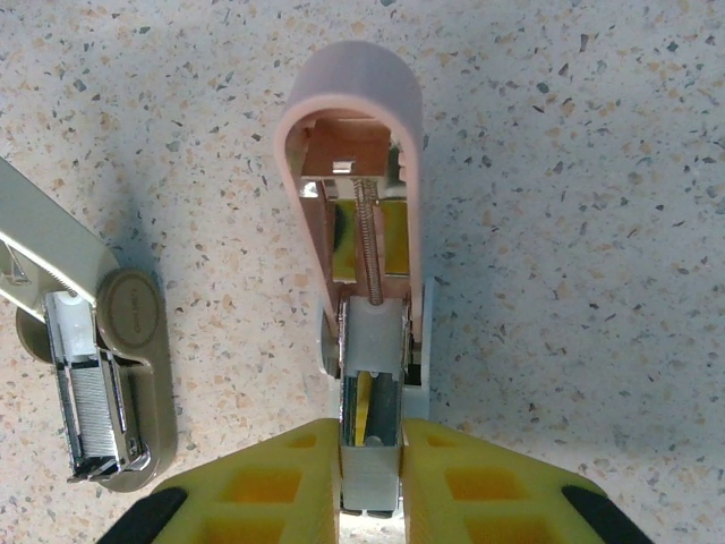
Prompt: what depth is the surface at (49, 458) at
No need to be exact. Spell it out.
Response: Six inches

Prompt: Depth reading at the surface at (164, 400)? No need to be exact. Spell it out.
Response: Five inches

Prompt: Depth of the surface at (611, 94) from the viewer? No need to be exact. Spell it out.
Response: Five inches

Prompt: Can you tell how far the surface at (20, 102) is from the camera? No need to be exact. Spell it out.
Response: Six inches

Prompt: From where this photo was taken, how far away is the surface at (499, 464)? No need to be exact. Spell it out.
Response: Three inches

